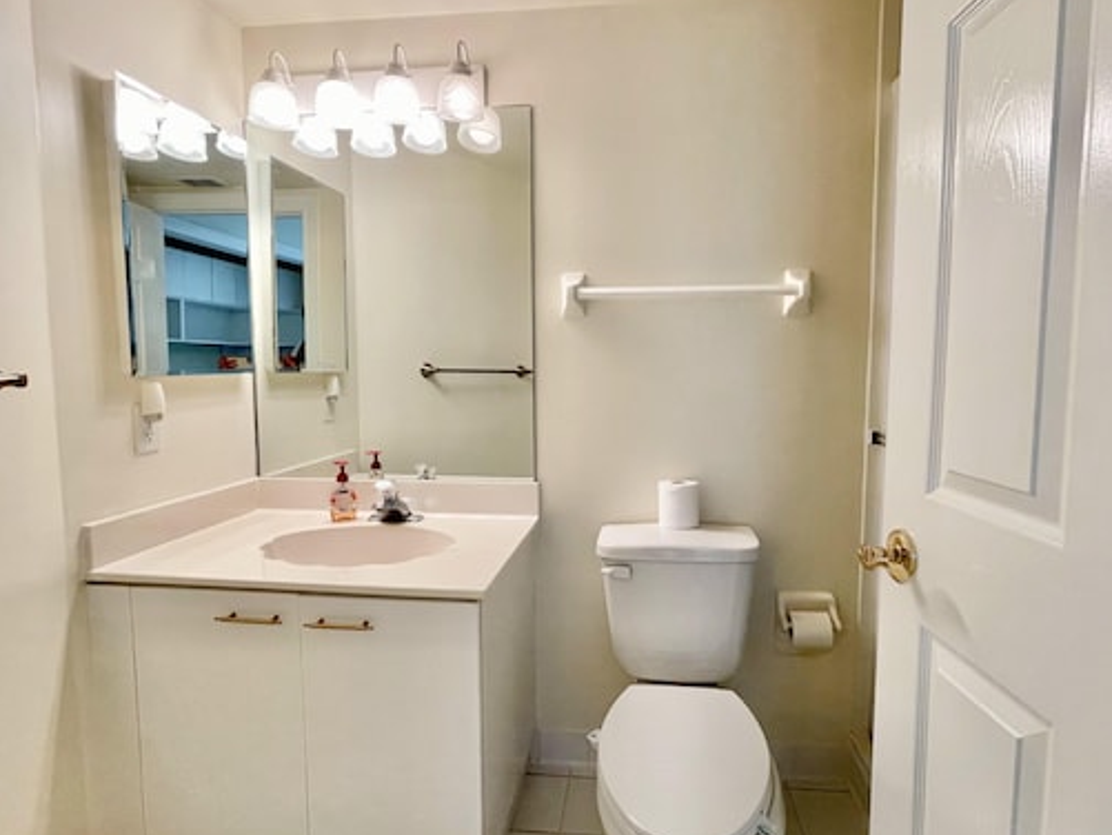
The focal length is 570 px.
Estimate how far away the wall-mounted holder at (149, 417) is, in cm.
134.6
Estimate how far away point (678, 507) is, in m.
1.57
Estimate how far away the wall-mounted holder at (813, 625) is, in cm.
160.0
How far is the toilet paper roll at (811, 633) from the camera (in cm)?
154.6
